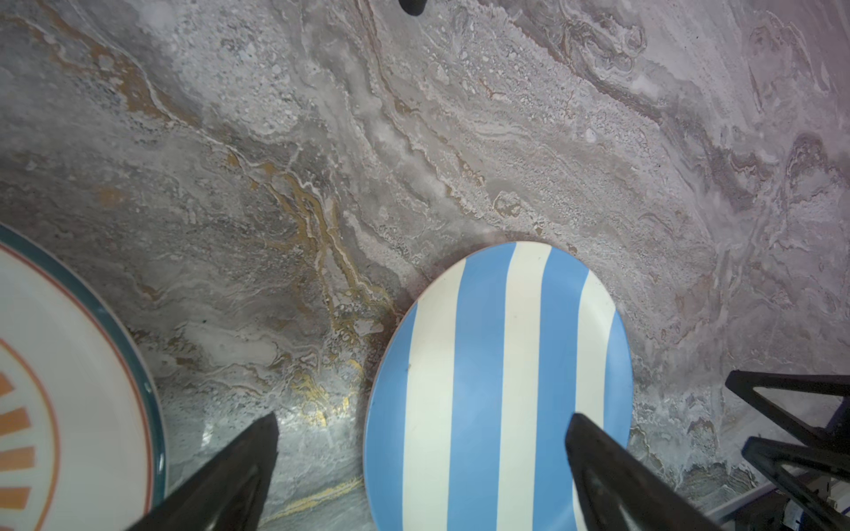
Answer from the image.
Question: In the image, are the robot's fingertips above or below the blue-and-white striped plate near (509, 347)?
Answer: below

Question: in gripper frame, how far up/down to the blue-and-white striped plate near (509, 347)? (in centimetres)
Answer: down by 4.4cm

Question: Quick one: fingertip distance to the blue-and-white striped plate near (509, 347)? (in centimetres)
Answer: roughly 11.2cm

